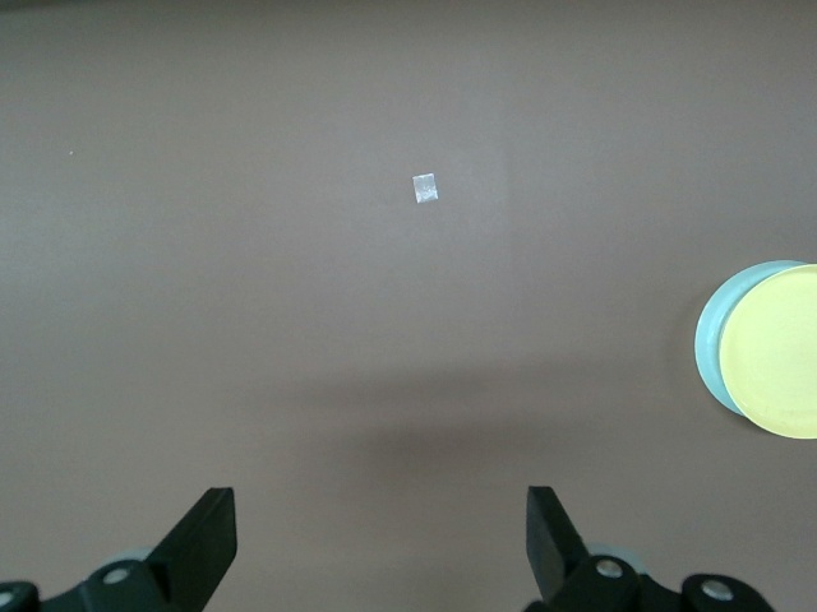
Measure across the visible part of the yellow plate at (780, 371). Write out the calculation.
Physical size ~ 15.6 cm
Opposite edges: (768, 278), (768, 430)
Size in the image = 430 - 278 = 152 px
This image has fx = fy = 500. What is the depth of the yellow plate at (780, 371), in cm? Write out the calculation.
Distance = focal length * physical size / size in the image = 500 * 15.6 / 152 = 51.3 cm
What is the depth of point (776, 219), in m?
0.533
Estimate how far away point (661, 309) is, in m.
0.553
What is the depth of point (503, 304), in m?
0.563
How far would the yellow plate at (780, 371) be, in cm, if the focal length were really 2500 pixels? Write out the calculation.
Distance = focal length * physical size / size in the image = 2500 * 15.6 / 152 = 256.6 cm
